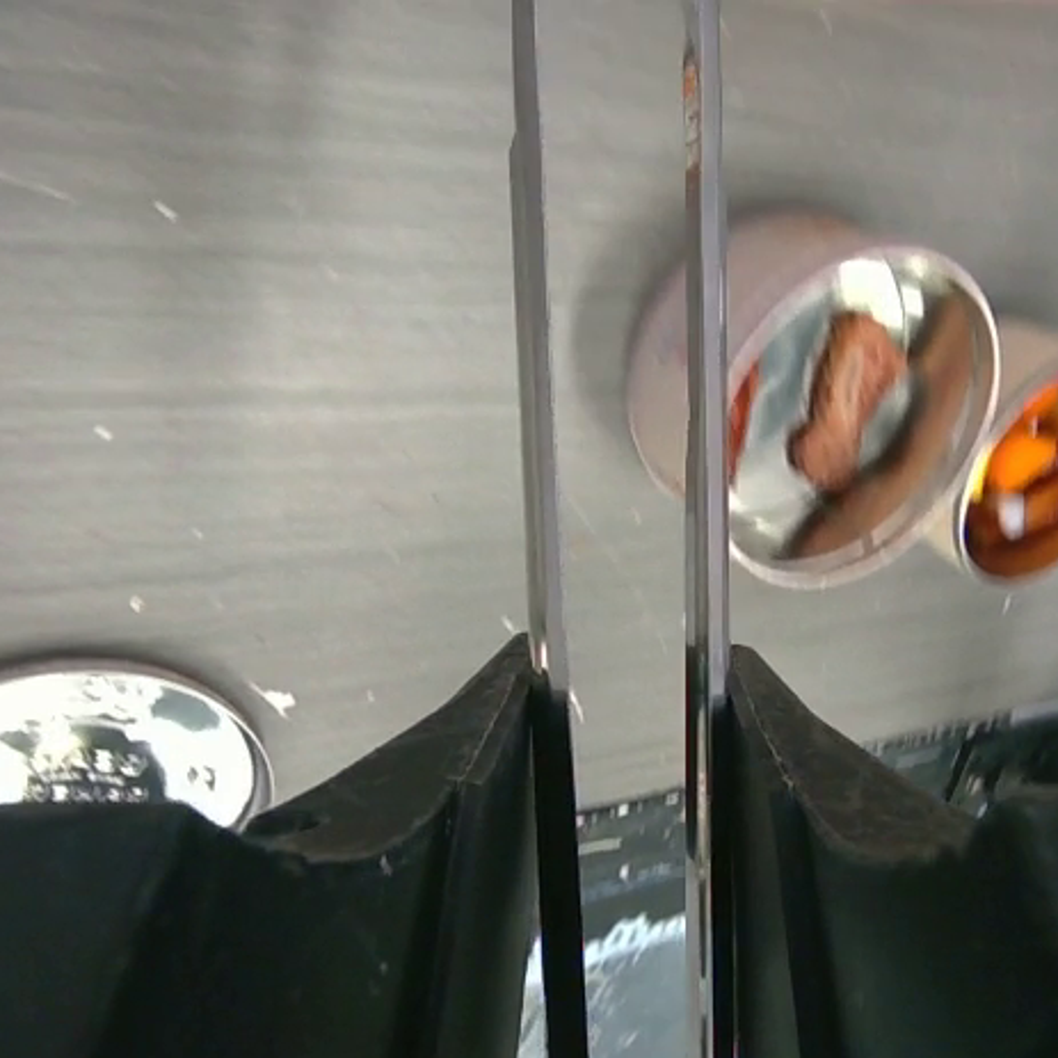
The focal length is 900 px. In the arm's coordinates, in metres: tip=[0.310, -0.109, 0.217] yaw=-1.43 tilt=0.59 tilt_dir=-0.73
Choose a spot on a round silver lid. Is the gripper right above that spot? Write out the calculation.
Round silver lid: pixel (115, 732)
Where the gripper would land: (365, 339)
Offset right in the picture: about -0.111 m
Offset up in the picture: about -0.136 m
Picture right, in the arm's axes = (cos(yaw), sin(yaw)) = (cos(-1.43), sin(-1.43)) = (0.140, -0.990)
Picture up, in the arm's axes = (-sin(yaw), cos(yaw)) = (0.990, 0.140)
Move = offset right * picture right + offset up * picture up = -0.111 * (0.140, -0.990) + (-0.136) * (0.990, 0.140) = (-0.150, 0.091) m
Goal = tip + move = (0.310, -0.109) + (-0.150, 0.091) = (0.160, -0.018) m
Distance to move = sqrt((-0.150)^2 + 0.091^2) = 0.175 m
Lined up (within 0.02 m)? 0.175 >= 0.02, so no
